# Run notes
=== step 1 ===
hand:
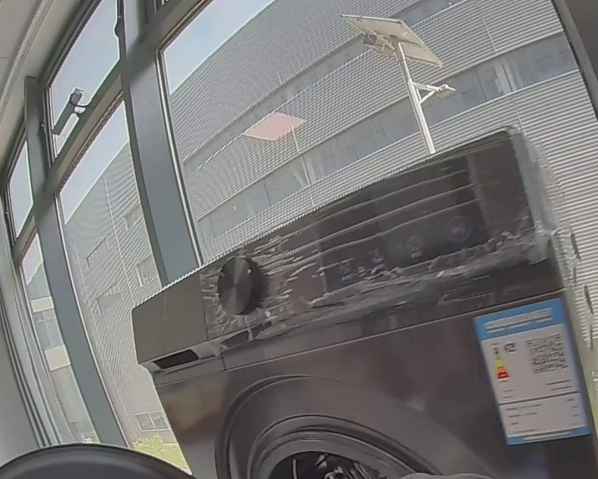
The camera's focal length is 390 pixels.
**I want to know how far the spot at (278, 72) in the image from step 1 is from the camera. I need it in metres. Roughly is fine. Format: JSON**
{"answer_m": 1.3}

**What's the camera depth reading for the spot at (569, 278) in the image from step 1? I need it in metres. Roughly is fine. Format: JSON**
{"answer_m": 0.2}

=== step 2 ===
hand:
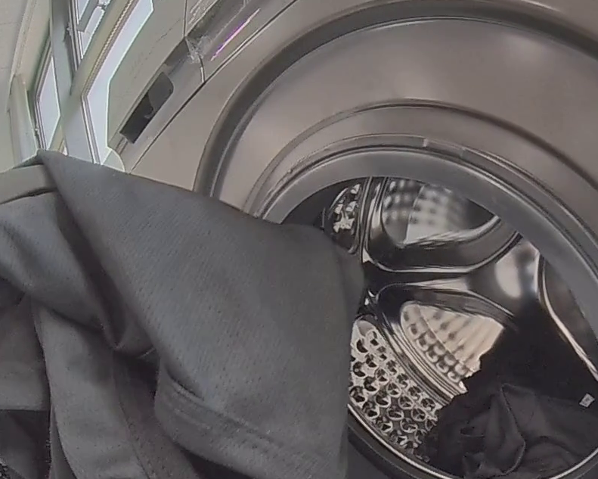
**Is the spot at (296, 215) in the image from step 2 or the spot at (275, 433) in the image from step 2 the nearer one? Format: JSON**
{"answer": "spot at (275, 433) in the image from step 2"}

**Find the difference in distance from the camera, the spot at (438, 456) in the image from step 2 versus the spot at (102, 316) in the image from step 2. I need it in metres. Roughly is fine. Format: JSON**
{"answer_m": 0.2}

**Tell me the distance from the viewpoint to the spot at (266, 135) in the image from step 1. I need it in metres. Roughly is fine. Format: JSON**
{"answer_m": 1.4}

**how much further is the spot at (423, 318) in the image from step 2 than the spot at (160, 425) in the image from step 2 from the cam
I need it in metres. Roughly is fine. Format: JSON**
{"answer_m": 0.5}

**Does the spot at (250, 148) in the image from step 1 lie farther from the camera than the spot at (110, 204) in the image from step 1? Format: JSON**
{"answer": false}

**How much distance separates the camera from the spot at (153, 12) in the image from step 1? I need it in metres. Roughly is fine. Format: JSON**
{"answer_m": 1.8}

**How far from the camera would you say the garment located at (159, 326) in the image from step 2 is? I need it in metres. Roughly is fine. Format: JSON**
{"answer_m": 0.1}

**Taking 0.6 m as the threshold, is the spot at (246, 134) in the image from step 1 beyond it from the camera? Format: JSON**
{"answer": true}

